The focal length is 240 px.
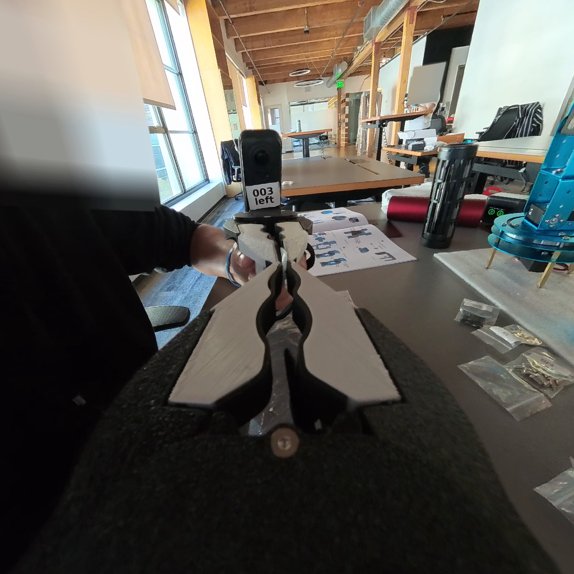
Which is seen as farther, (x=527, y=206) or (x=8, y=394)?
(x=527, y=206)

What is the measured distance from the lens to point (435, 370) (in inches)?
10.01

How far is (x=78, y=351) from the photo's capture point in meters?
0.268

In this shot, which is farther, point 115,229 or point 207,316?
point 115,229

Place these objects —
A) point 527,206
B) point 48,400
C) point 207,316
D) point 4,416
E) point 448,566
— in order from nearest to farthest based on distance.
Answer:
point 448,566 < point 207,316 < point 4,416 < point 48,400 < point 527,206

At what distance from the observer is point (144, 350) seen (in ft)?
1.165

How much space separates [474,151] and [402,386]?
503 millimetres

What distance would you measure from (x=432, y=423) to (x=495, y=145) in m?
2.432

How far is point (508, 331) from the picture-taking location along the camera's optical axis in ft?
0.900

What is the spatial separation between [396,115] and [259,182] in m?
4.054

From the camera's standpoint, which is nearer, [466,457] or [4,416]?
[466,457]

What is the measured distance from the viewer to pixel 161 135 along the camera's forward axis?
3.293m

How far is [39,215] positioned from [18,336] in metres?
0.133

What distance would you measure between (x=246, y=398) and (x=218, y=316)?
0.035 metres

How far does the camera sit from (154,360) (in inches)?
2.94

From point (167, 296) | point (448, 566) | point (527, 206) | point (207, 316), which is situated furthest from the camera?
point (167, 296)

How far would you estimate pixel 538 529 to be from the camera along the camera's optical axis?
15.1 cm

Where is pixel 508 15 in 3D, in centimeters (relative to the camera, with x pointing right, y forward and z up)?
(391.4, 430.0, 480.8)

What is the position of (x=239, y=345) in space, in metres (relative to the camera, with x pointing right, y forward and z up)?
(-0.016, 0.079, -0.019)

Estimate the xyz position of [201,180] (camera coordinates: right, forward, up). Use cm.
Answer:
(-160.6, 454.2, 199.5)

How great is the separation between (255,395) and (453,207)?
52.4 cm

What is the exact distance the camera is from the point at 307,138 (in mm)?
3621

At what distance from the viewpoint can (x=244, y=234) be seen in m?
0.205
